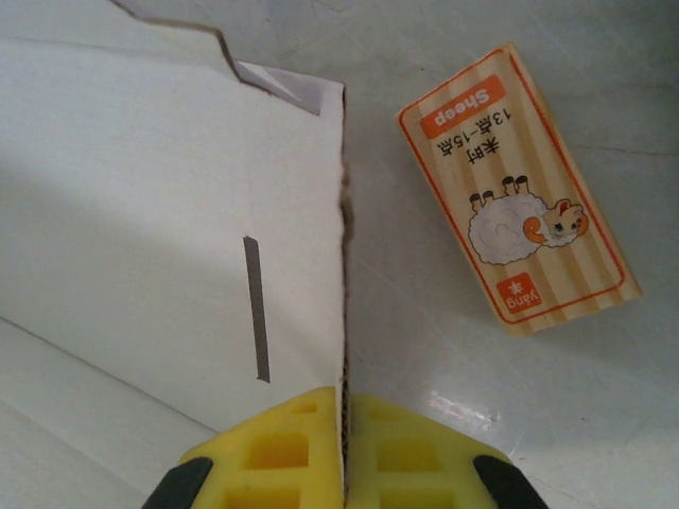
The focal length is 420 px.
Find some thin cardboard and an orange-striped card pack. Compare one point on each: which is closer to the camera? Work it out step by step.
Thin cardboard: pixel (173, 243), depth ≈ 14.8 cm
Orange-striped card pack: pixel (528, 225), depth ≈ 9.0 cm
Compare the depths: 9.0 < 14.8
Closer: orange-striped card pack
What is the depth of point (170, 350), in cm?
16.2
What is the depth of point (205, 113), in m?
0.129
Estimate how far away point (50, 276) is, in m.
0.184
